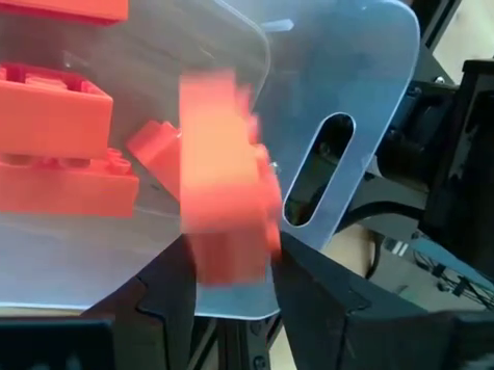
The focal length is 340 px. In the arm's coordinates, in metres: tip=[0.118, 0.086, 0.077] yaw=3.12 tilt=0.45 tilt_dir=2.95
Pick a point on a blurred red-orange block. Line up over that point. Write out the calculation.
Blurred red-orange block: pixel (224, 197)
Where the gripper would land: (236, 245)
Gap right in the image ~ -0.008 m
Gap up in the image ~ 0.021 m
Image right, in the arm's axes = (cos(yaw), sin(yaw)) = (cos(3.12), sin(3.12)) = (-1.000, 0.022)
Image up, in the arm's axes = (-sin(yaw), cos(yaw)) = (-0.022, -1.000)
Move = gap right * image right + gap up * image up = -0.008 * (-1.000, 0.022) + 0.021 * (-0.022, -1.000) = (0.008, -0.021) m
New position = tip + move = (0.118, 0.086) + (0.008, -0.021) = (0.126, 0.065) m
Length of the move = sqrt(0.008**2 + (-0.021)**2) = 0.022 m
Lined up already (within 0.02 m)? 0.022 >= 0.02, so no
